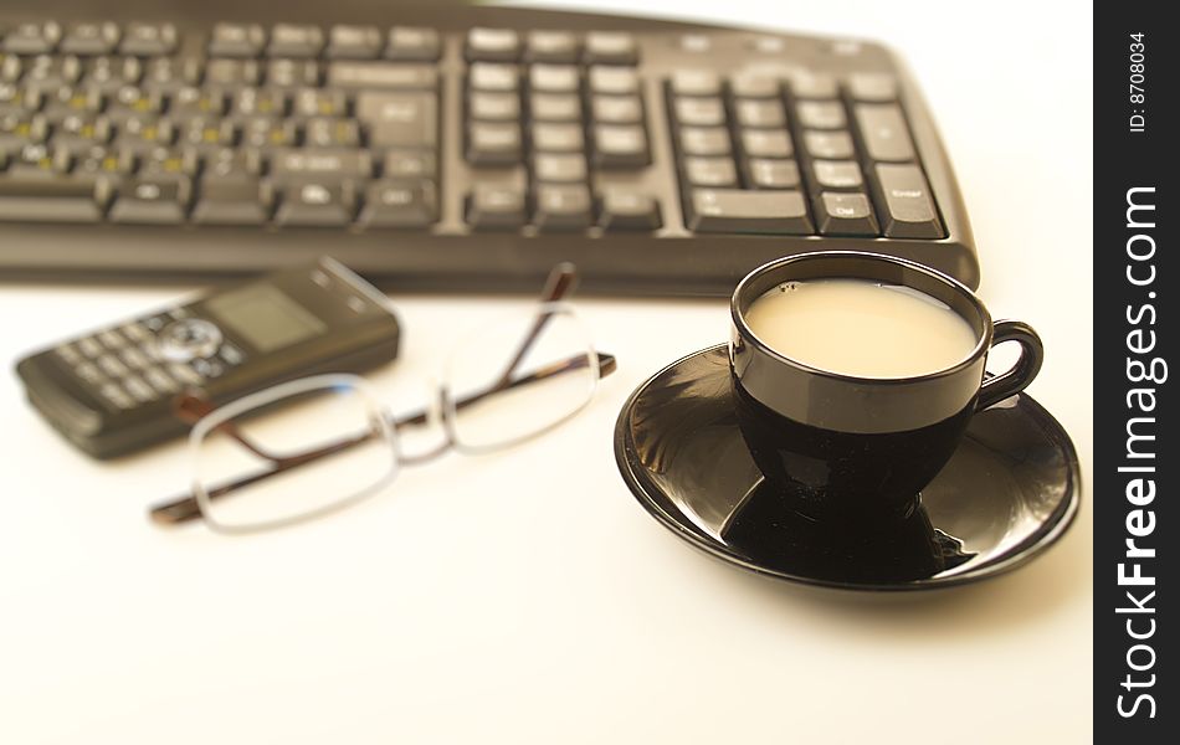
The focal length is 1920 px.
**Need depth of the eyeglasses at pixel (x=374, y=442) from the camera. In inches, please. Spell it out.**
twenty-one inches

**Need depth of the black coffee cup at pixel (x=853, y=412) from the camera. In inches, please. Spell it out.**
eighteen inches

**Need depth of the enter key at pixel (x=904, y=203) from the camera. In inches, please. Spell it out.**
twenty-three inches

**Need depth of the mobile phone at pixel (x=206, y=355) from the camera. In inches, please. Spell it out.**
twenty-one inches

**Need depth of the black saucer at pixel (x=790, y=546) from the camera. In inches, please. Spell it out.**
nineteen inches

**Need depth of the surface at (x=442, y=126) from the camera. In inches, please. Spell it out.**
twenty-five inches

